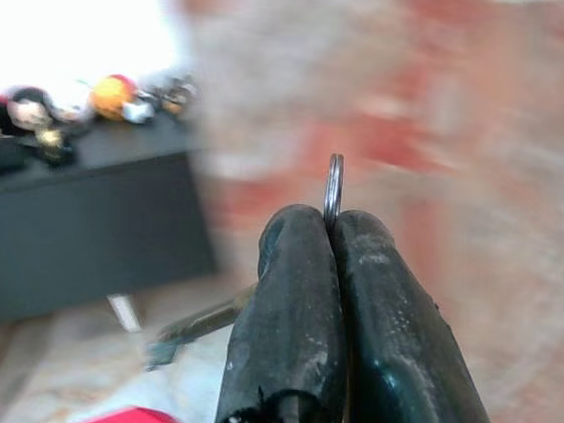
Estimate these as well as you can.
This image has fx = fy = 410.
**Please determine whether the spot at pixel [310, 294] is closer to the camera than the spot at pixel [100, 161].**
Yes

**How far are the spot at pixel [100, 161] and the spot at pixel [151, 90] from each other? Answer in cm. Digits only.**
23.4

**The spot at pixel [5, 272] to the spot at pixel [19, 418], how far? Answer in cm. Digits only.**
35.2

